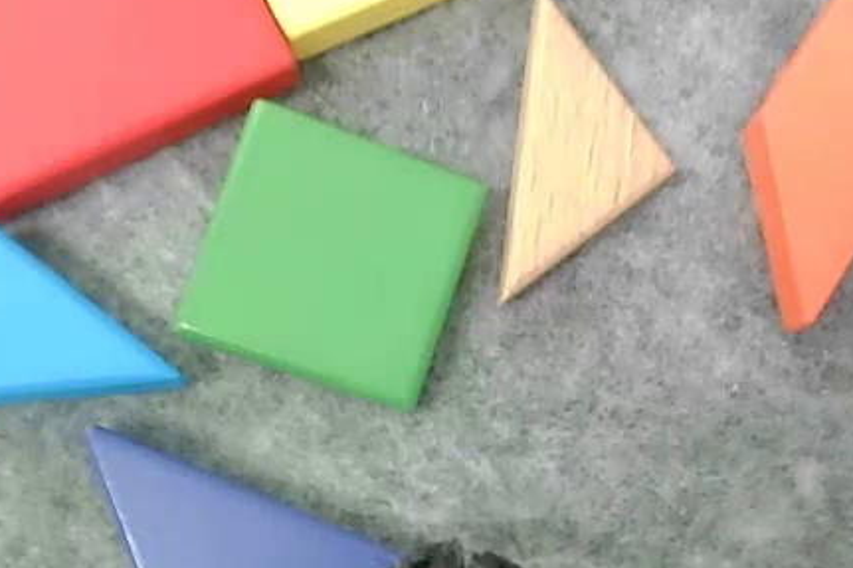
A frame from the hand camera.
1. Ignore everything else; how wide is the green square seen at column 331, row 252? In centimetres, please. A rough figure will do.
4 centimetres
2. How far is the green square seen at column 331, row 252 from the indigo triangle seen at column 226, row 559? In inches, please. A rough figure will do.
2 inches
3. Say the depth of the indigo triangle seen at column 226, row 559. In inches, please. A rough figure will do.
5 inches
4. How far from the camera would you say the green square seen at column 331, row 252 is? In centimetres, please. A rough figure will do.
13 centimetres
